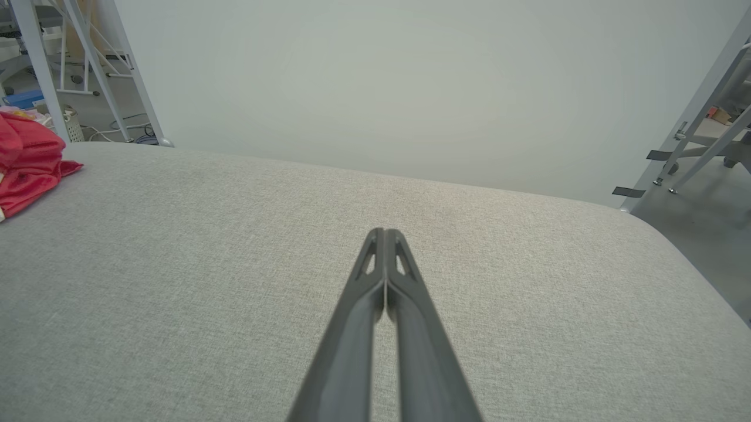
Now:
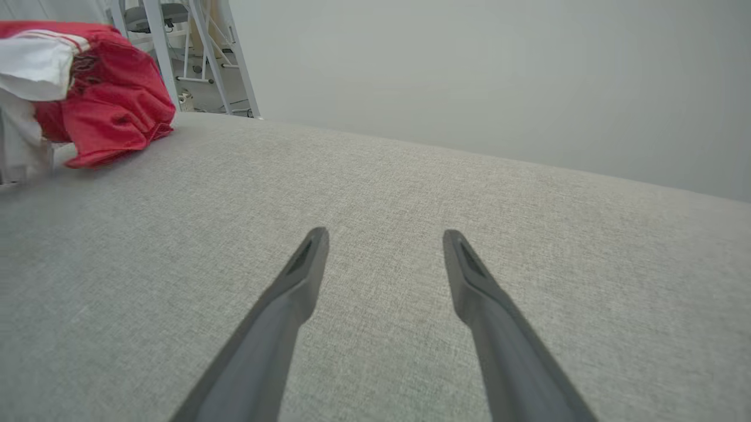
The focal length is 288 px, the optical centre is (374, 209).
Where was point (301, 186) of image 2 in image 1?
[217, 208]
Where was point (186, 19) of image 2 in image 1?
[60, 23]
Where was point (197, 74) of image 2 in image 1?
[77, 84]
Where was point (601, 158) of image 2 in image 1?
[452, 167]
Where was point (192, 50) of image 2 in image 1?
[68, 56]
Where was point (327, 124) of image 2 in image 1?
[236, 145]
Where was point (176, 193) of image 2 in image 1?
[107, 222]
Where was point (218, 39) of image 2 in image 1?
[100, 45]
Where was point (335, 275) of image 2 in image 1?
[249, 266]
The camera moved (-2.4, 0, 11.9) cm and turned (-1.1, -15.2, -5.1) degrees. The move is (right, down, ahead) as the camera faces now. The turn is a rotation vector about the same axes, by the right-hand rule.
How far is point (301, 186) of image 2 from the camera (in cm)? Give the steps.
Same point in image 1: (217, 208)
Lens distortion: small
Without the rotation = (217, 208) rotated by (1.1, 15.2, 5.1) degrees = (306, 193)
Parallax in y = 193 - 186 = 7 px, too small to triangulate
Depth: about 26.4 cm
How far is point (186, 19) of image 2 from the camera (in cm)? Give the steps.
Same point in image 1: (60, 23)
Lens distortion: too large to triangulate
Depth: about 208.8 cm
